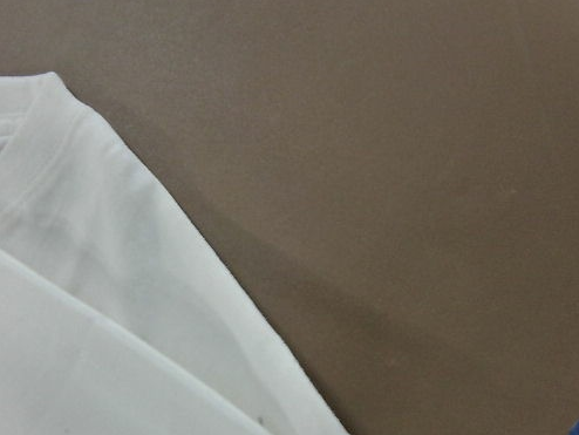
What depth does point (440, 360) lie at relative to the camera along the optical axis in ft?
0.62

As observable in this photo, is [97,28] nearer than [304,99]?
No

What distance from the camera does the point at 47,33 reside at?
0.24m

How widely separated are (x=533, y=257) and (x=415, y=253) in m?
0.04

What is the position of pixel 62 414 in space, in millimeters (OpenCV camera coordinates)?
(-82, 72, 198)

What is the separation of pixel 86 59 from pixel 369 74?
0.396 feet

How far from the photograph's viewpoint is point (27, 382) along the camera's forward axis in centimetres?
20.3

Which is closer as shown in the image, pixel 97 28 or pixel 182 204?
pixel 182 204

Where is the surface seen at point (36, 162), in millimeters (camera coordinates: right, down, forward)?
(-102, -22, 221)

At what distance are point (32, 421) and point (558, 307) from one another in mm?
193

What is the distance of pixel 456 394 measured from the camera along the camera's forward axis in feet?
0.61

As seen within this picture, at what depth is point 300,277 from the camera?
200mm

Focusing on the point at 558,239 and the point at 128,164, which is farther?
the point at 128,164

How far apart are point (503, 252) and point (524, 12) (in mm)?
96

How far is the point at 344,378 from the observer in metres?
0.19

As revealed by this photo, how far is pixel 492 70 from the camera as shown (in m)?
0.21

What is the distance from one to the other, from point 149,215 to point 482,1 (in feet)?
0.51

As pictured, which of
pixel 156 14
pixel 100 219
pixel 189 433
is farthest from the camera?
pixel 156 14

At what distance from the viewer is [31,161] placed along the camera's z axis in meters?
0.22

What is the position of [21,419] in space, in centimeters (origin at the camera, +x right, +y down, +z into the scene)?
(-9.8, 7.4, 20.0)

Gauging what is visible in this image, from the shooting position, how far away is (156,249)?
0.21 meters

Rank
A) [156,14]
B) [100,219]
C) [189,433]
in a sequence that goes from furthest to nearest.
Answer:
[156,14], [100,219], [189,433]

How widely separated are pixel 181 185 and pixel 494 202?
0.391 ft
